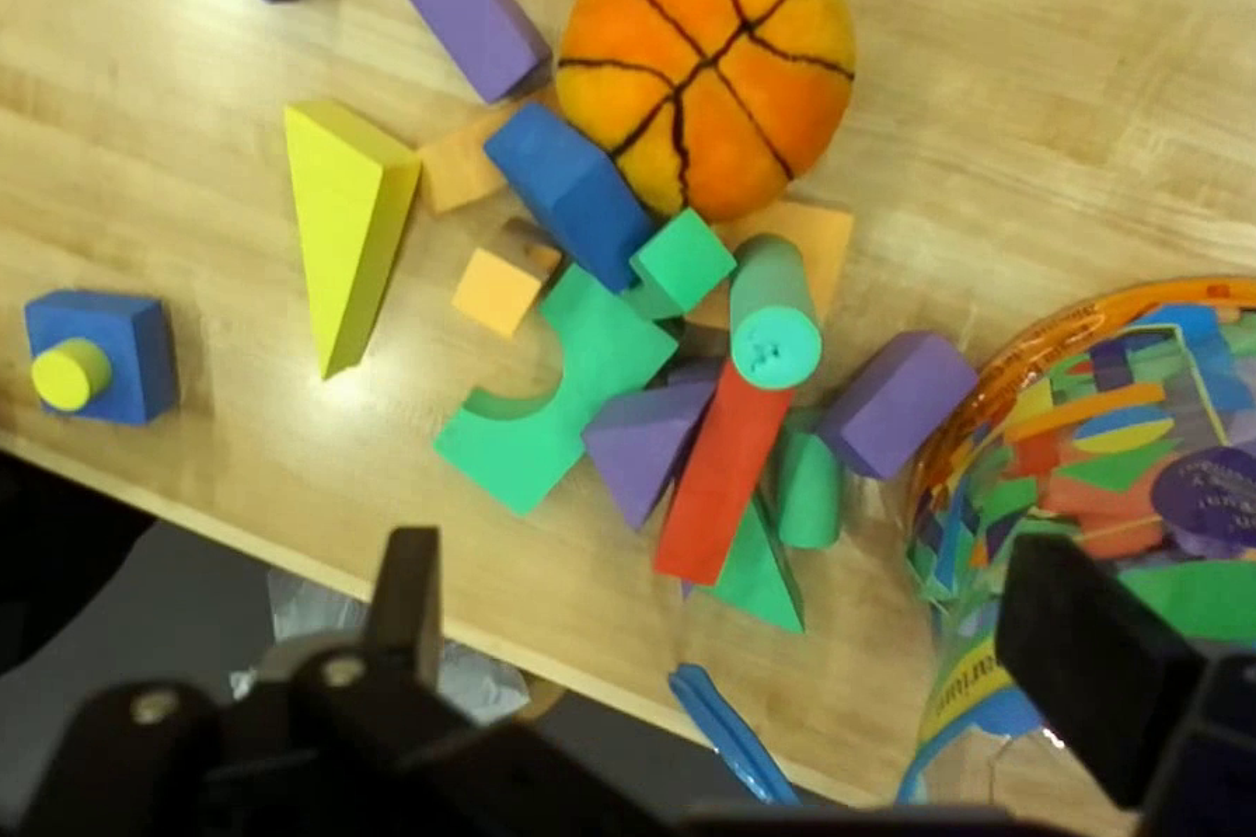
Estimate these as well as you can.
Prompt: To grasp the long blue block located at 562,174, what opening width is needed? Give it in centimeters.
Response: 4.5 cm

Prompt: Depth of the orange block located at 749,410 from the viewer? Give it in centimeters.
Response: 53.2 cm

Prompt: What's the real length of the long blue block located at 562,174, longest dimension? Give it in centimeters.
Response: 8.7 cm

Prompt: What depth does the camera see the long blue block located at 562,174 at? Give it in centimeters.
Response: 48.1 cm

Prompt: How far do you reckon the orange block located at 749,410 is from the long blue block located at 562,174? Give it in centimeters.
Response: 15.4 cm

